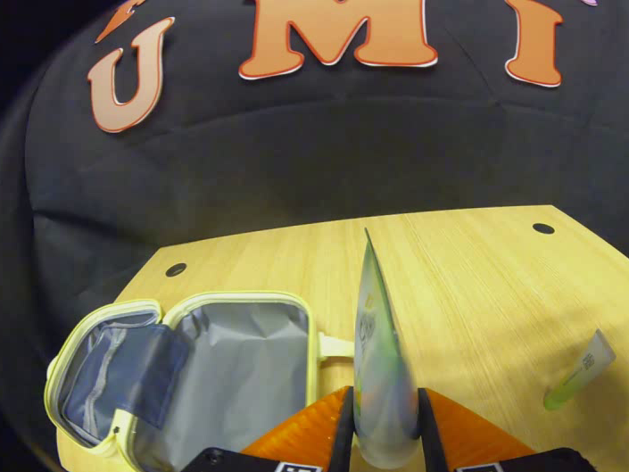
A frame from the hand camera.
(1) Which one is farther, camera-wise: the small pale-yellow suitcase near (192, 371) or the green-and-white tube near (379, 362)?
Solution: The small pale-yellow suitcase
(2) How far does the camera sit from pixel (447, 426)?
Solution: Roughly 0.08 m
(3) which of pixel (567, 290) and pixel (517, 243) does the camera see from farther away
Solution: Pixel (517, 243)
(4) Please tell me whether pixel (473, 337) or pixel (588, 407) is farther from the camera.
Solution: Pixel (473, 337)
